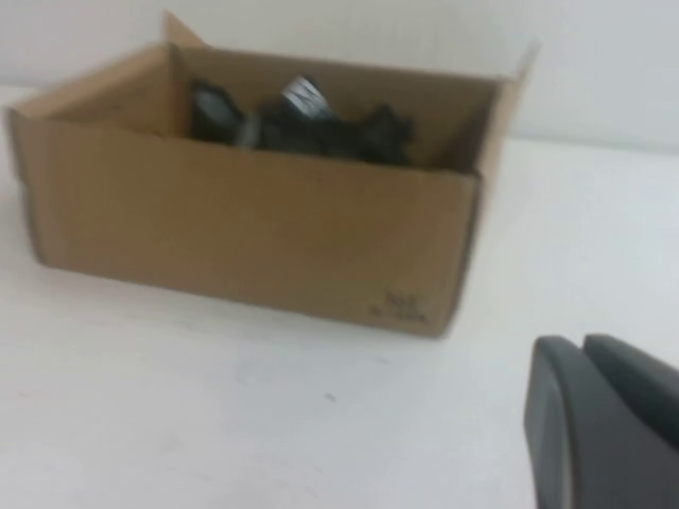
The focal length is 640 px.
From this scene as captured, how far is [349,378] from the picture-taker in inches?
12.18

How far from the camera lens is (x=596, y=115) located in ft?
1.75

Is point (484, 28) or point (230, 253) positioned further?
point (484, 28)

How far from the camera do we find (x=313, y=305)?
347mm

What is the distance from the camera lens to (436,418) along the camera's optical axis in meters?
0.29

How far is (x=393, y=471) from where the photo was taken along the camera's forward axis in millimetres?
263

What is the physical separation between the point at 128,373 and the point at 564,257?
26.5cm

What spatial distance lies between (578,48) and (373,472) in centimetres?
39.5

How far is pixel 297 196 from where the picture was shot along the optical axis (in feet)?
1.02

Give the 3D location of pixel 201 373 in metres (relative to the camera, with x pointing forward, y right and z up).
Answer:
(0.312, -0.063, -0.055)

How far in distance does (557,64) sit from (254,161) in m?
0.32

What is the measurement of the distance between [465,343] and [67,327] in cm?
21.1

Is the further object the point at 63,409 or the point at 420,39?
the point at 420,39

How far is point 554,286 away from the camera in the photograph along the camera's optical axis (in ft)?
1.22

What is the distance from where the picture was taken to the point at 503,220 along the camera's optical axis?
439 millimetres

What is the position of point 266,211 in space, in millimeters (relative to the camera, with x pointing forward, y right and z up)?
(323, -32, 25)

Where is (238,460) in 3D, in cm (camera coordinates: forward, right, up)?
(26.7, -3.8, -8.3)

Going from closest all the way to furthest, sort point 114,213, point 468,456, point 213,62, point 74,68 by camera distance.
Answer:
1. point 468,456
2. point 114,213
3. point 213,62
4. point 74,68

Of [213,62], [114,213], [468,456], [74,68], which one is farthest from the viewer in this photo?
[74,68]

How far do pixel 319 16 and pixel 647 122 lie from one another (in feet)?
0.93

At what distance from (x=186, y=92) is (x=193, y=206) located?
0.644 feet

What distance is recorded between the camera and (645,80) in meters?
0.51

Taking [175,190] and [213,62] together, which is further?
[213,62]
